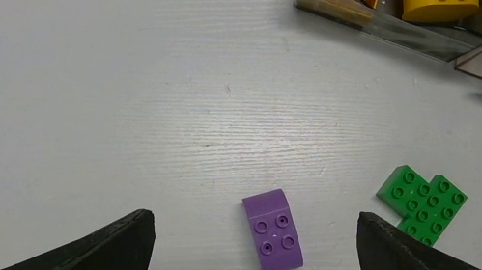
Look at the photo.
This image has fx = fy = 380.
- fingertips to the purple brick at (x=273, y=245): 129mm
